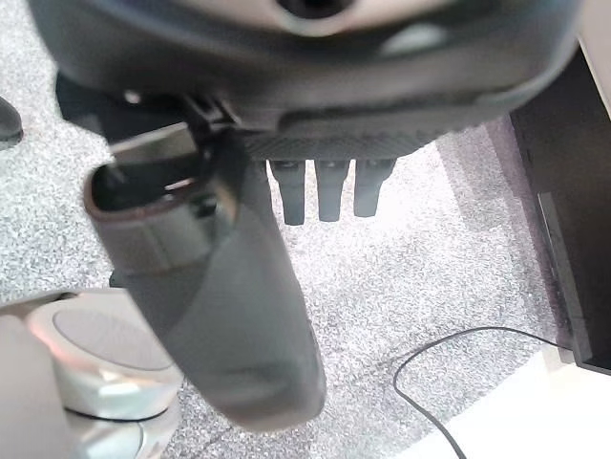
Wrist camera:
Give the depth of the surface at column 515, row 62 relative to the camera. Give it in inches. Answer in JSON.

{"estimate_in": 1.8}

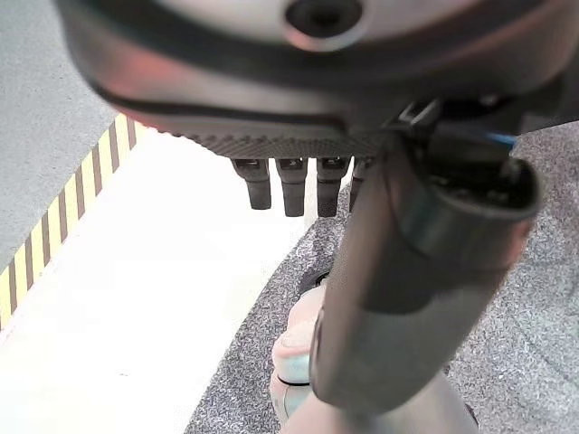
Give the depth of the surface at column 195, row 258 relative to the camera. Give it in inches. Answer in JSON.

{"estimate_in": 21.4}

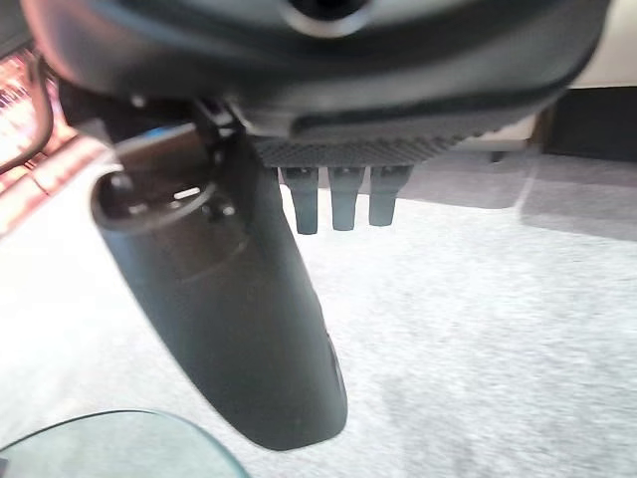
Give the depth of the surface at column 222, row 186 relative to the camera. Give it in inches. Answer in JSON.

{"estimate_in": 2.3}

